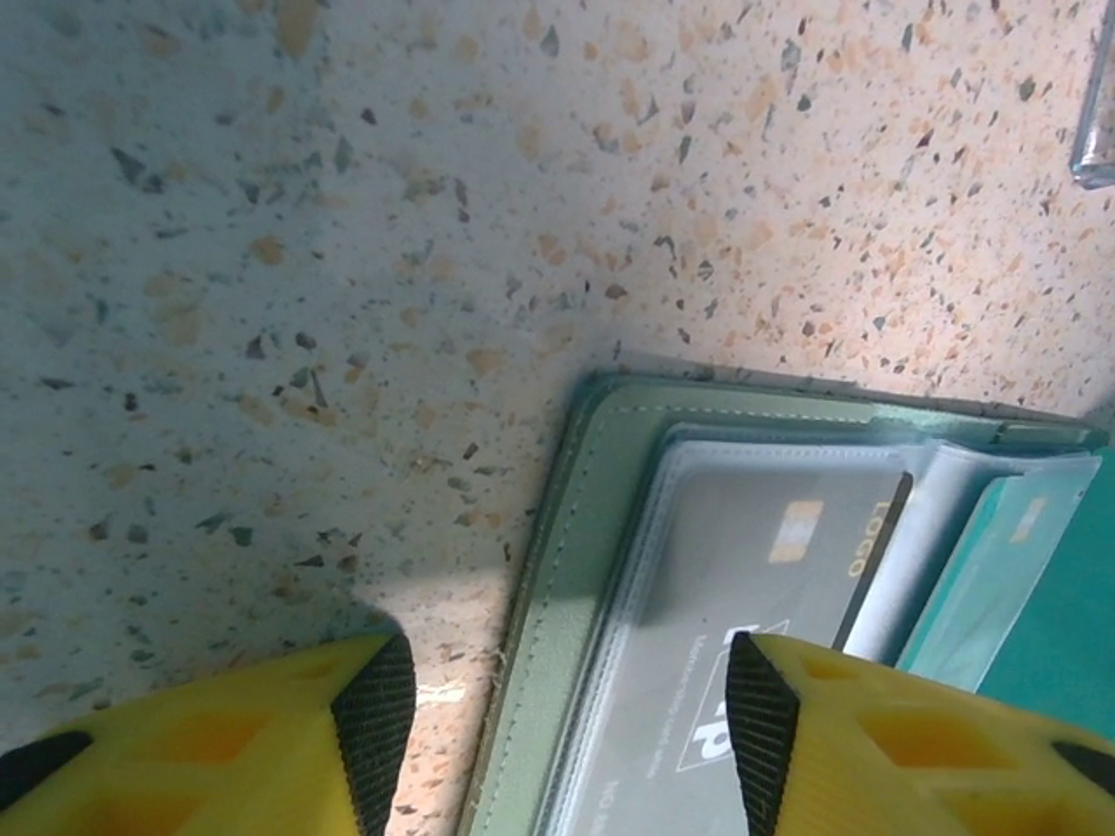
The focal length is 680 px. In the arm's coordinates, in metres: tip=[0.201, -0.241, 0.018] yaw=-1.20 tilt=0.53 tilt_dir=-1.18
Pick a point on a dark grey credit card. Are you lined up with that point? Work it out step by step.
Dark grey credit card: pixel (763, 547)
Going straight down, the gripper lands at: (552, 647)
Gap right in the image ≈ 0.036 m
Gap up in the image ≈ 0.007 m
Image right, in the arm's axes = (cos(yaw), sin(yaw)) = (cos(-1.20), sin(-1.20)) = (0.362, -0.932)
Image up, in the arm's axes = (-sin(yaw), cos(yaw)) = (0.932, 0.362)
Move = gap right * image right + gap up * image up = 0.036 * (0.362, -0.932) + 0.007 * (0.932, 0.362) = (0.020, -0.031) m
Goal = tip + move = (0.201, -0.241) + (0.020, -0.031) = (0.221, -0.272) m
Distance to move = sqrt(0.020^2 + (-0.031)^2) = 0.037 m
Lined up (within 0.02 m)? 0.037 >= 0.02, so no
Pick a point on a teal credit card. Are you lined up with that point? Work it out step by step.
Teal credit card: pixel (1023, 512)
Going straight down, the gripper lands at: (552, 647)
Gap right in the image ≈ 0.107 m
Gap up in the image ≈ -0.008 m (as if seen from straight overhead; perspective puts the point's pixel above the landing spot)
Image right, in the arm's axes = (cos(yaw), sin(yaw)) = (cos(-1.20), sin(-1.20)) = (0.362, -0.932)
Image up, in the arm's axes = (-sin(yaw), cos(yaw)) = (0.932, 0.362)
Move = gap right * image right + gap up * image up = 0.107 * (0.362, -0.932) + (-0.008) * (0.932, 0.362) = (0.031, -0.103) m
Goal = tip + move = (0.201, -0.241) + (0.031, -0.103) = (0.232, -0.344) m
Distance to move = sqrt(0.031^2 + (-0.103)^2) = 0.108 m
Lined up (within 0.02 m)? 0.108 >= 0.02, so no
